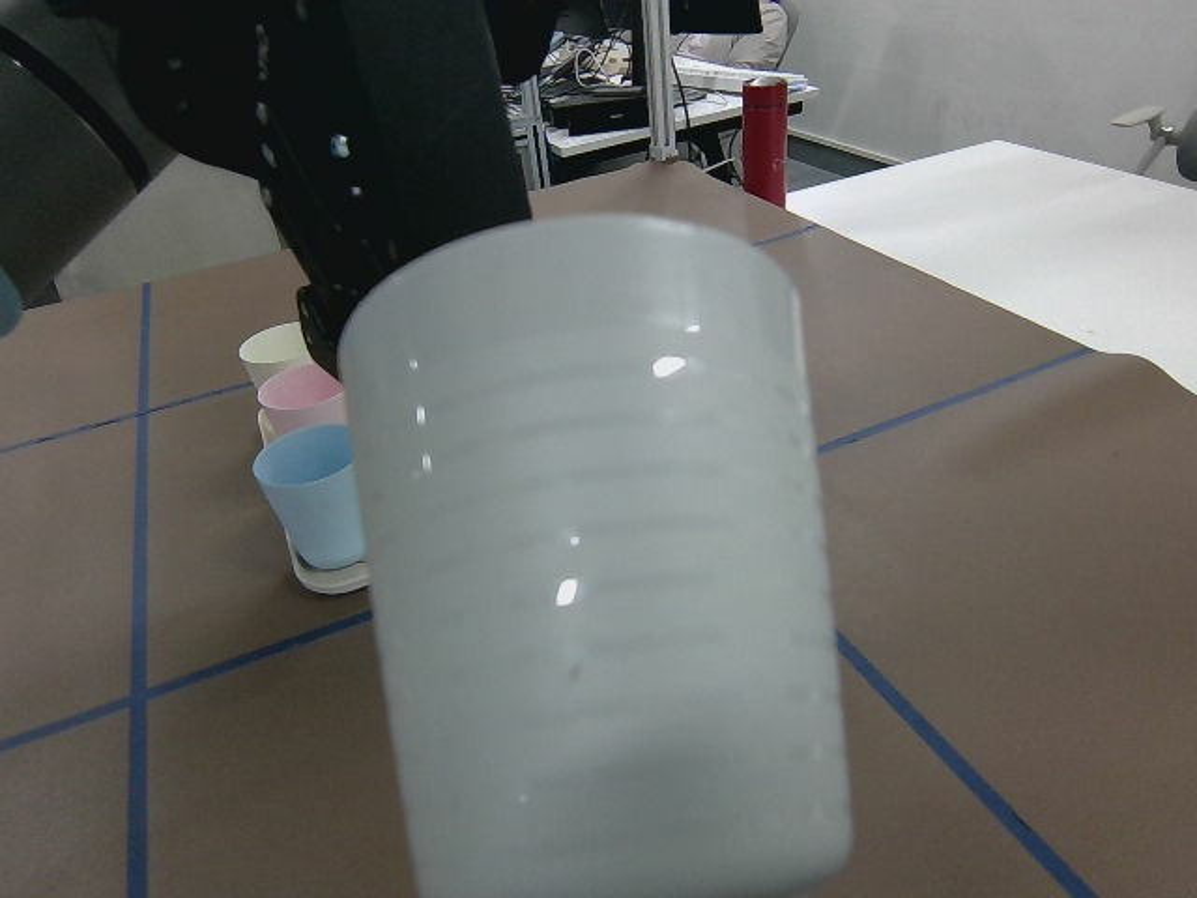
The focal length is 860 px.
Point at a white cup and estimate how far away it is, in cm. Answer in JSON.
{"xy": [580, 412], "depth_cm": 12.0}
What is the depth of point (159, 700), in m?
0.535
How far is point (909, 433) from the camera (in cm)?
68.9
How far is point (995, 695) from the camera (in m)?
0.474
